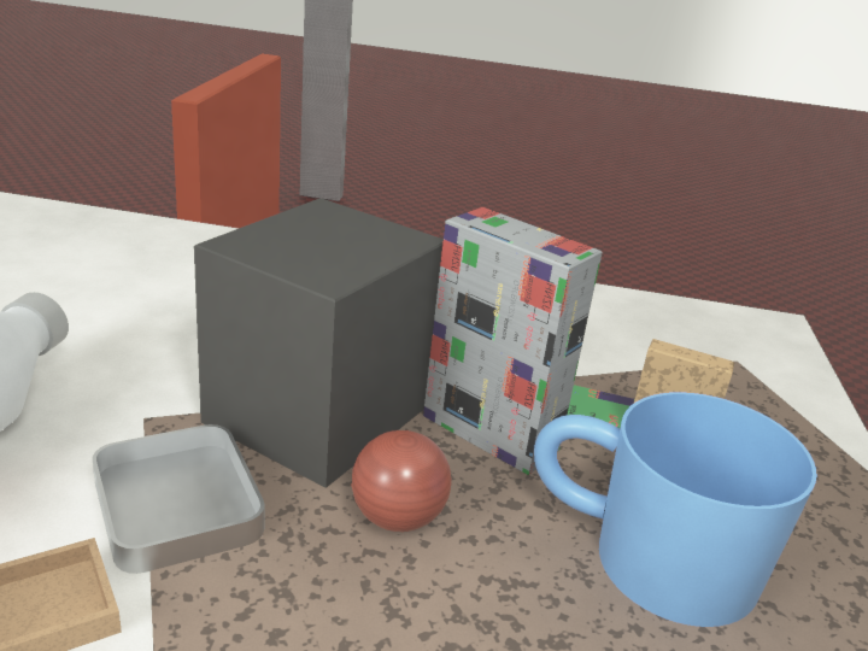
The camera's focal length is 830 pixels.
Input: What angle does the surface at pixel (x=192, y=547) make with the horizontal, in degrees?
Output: 90 degrees.
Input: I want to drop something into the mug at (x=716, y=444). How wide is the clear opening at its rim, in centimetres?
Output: 7 cm.
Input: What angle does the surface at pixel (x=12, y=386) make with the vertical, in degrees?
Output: 7 degrees.
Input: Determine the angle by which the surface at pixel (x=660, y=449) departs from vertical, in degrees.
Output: 3 degrees.
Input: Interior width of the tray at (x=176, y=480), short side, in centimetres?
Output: 6 cm.
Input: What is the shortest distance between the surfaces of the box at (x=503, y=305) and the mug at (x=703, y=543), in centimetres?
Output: 2 cm.
